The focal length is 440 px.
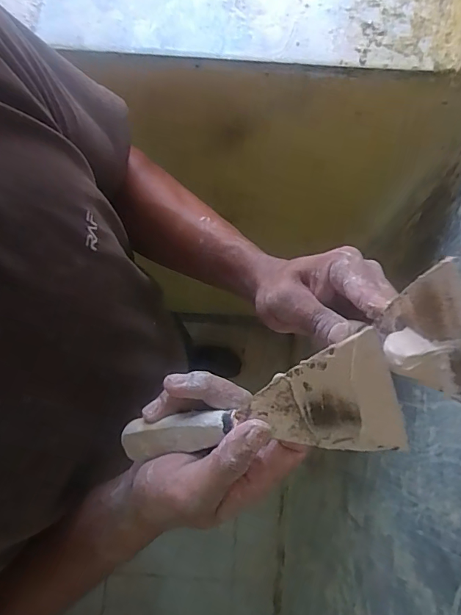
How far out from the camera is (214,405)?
262 millimetres

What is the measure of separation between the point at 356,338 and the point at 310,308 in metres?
0.070

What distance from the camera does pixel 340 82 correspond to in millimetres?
448

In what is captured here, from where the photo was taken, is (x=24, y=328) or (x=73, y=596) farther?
(x=73, y=596)

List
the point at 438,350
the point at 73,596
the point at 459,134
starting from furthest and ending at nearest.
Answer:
the point at 459,134, the point at 73,596, the point at 438,350

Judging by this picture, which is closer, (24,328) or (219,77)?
(24,328)

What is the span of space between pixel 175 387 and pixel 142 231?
0.706 feet

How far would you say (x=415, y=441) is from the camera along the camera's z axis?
53.4cm

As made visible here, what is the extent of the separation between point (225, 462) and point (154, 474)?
48mm

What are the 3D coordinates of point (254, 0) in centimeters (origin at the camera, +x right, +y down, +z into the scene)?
(2.4, -30.7, 44.7)

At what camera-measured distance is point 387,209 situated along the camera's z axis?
0.648 m

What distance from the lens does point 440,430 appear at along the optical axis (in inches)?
18.93

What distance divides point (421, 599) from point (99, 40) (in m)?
0.678

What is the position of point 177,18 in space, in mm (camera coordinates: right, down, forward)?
(-53, -287, 442)

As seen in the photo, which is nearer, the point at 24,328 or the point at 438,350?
the point at 438,350

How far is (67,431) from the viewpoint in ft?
0.946

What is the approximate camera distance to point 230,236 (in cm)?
37.9

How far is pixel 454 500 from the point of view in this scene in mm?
438

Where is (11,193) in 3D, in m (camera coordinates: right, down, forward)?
(-0.118, -0.061, 0.235)

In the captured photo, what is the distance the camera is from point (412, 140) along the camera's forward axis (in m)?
0.547

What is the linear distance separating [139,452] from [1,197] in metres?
0.169

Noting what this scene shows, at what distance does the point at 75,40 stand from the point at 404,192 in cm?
44.7

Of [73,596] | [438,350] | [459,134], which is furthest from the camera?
[459,134]
